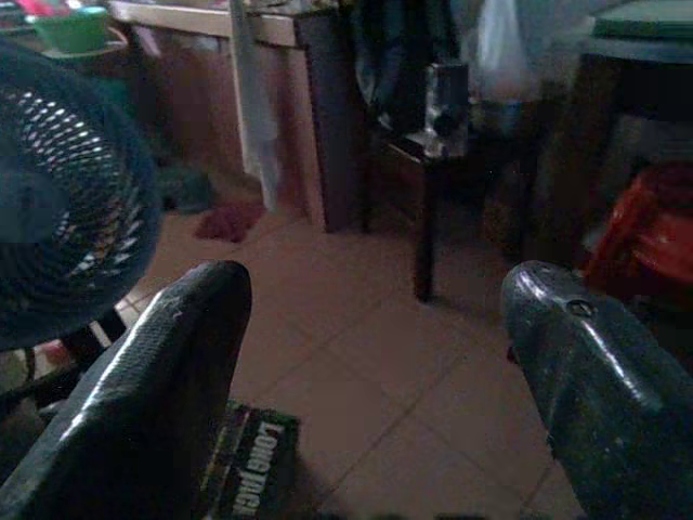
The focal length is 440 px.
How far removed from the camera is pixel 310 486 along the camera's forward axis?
769mm

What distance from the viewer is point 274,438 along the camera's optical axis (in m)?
0.720

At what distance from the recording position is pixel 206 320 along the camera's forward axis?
7.1cm

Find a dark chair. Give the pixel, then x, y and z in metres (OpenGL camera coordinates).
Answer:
(433,163), at (0.172, 0.197, -0.903)

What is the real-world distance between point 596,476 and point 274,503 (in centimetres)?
71.2

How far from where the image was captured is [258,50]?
1178 millimetres

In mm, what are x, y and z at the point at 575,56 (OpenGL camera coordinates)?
(307, 275, -595)

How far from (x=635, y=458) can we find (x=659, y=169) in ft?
2.876

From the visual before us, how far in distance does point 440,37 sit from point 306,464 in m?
0.988

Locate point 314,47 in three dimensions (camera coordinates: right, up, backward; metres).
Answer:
(-0.085, 0.516, -1.070)

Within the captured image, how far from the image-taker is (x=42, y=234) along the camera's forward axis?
374mm

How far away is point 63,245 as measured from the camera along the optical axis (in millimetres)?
386

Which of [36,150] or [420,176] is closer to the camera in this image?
[36,150]

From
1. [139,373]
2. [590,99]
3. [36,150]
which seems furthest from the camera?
[590,99]

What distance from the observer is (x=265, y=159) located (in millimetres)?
1287

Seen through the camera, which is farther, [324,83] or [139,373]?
[324,83]

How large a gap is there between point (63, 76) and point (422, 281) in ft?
2.734

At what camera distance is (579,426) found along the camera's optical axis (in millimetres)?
71

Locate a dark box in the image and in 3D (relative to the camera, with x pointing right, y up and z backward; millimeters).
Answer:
(255, 477), at (-144, -333, -671)
